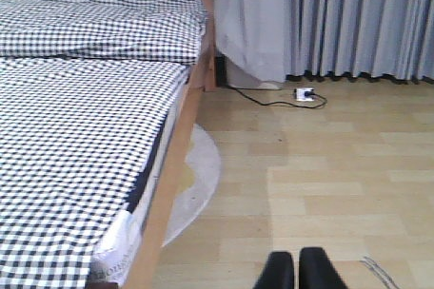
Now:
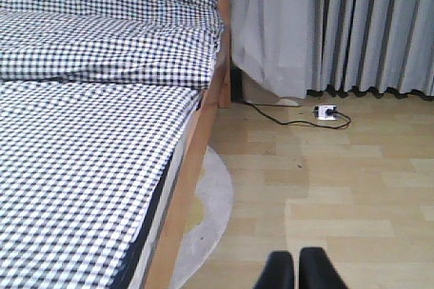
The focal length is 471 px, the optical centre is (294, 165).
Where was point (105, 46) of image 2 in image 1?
[103, 27]
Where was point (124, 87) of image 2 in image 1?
[121, 63]
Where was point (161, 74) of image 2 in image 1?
[153, 51]
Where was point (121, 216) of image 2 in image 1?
[133, 145]
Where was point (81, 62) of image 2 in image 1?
[82, 40]
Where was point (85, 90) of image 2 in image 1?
[87, 65]
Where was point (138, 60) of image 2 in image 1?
[133, 39]
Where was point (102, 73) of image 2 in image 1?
[101, 50]
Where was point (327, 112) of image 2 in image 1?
[305, 94]
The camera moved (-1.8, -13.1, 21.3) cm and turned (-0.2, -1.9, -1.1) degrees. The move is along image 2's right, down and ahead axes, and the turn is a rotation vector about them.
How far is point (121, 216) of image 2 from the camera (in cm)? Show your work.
In image 1: (133, 145)
Lens distortion: small
With the camera's turn undone = (133, 145) rotated by (0.2, 1.9, 1.1) degrees = (151, 141)
Disparity in y = 141 - 216 = -75 px
Pixels from centre = 141 - 165 = -24 px
Depth = (focal length · move down - pixels from centre · move ahead) / disparity = (471 · (-13.1) - (-24) · 21.3) / (-75) = (-6170.1 - (-511.2)) / (-75) = -5658.9 / (-75) = 75.5 cm
